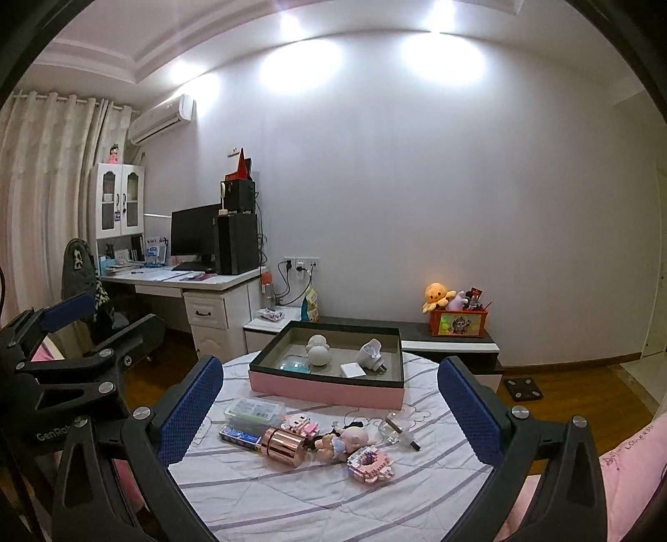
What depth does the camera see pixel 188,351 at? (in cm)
189.7 cm
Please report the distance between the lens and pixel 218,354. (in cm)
134.0 cm
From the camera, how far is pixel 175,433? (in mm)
65 mm
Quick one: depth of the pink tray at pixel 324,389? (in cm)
40.3 cm
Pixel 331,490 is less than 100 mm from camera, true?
no
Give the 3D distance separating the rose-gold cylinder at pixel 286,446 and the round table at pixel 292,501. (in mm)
74 mm
